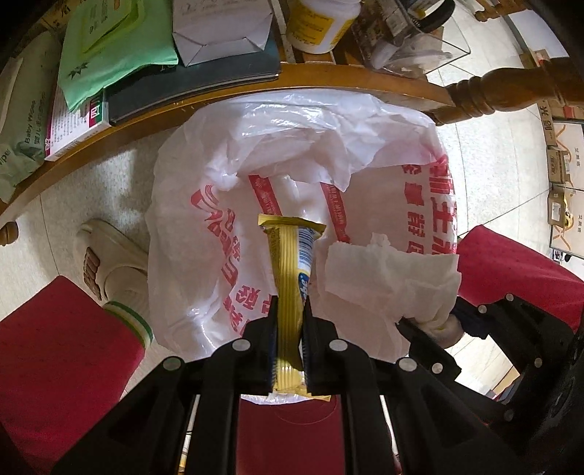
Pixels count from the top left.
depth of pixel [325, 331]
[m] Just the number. 0.088
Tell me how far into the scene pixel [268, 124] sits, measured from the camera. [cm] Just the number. 11.3
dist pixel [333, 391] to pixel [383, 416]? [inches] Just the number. 1.0
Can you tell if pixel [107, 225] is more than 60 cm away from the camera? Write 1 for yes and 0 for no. 0
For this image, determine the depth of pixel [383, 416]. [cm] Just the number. 4.3
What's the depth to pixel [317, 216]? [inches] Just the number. 13.6
